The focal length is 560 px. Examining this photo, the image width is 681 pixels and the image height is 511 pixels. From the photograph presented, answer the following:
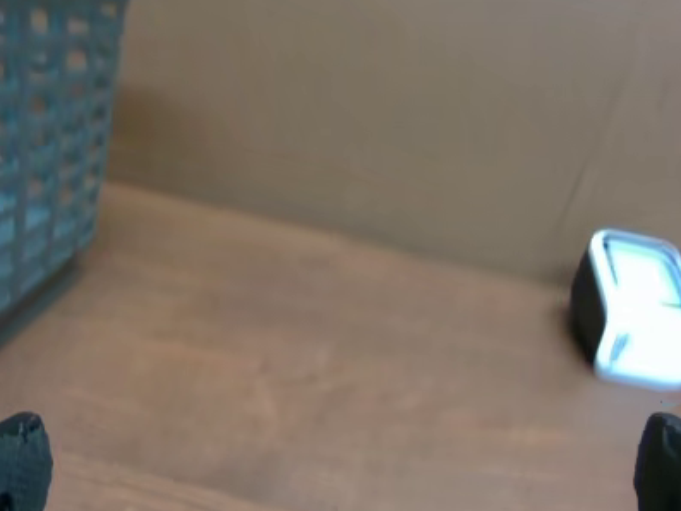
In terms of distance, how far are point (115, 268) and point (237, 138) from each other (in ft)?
0.740

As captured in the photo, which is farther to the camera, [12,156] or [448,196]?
[448,196]

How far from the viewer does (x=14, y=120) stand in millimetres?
291

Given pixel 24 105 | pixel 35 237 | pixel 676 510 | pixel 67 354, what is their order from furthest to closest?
1. pixel 67 354
2. pixel 35 237
3. pixel 24 105
4. pixel 676 510

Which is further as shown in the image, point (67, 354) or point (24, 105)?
point (67, 354)

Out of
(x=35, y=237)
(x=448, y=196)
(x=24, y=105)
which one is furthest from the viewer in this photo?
(x=448, y=196)

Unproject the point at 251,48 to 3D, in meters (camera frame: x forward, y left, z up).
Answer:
(0.595, 0.096, 0.223)

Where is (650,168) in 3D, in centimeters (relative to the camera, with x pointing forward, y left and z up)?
(57.9, -32.4, 9.1)

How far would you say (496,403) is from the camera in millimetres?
430

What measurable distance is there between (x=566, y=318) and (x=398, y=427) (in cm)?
28.3

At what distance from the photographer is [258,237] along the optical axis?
597mm

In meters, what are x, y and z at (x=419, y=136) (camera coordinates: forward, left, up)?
(0.603, -0.085, 0.130)

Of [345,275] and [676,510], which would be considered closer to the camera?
[676,510]

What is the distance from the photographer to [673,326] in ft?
1.555

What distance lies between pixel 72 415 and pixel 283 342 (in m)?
0.162

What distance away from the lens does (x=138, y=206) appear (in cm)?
60.3

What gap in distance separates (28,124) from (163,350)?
17.7 centimetres

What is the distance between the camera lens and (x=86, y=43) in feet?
1.104

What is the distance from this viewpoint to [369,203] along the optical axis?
644 millimetres

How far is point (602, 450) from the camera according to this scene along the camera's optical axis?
407 millimetres

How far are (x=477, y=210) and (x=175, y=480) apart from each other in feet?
1.440

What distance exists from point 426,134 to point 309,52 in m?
0.152

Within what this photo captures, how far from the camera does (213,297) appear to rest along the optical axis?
0.476 metres
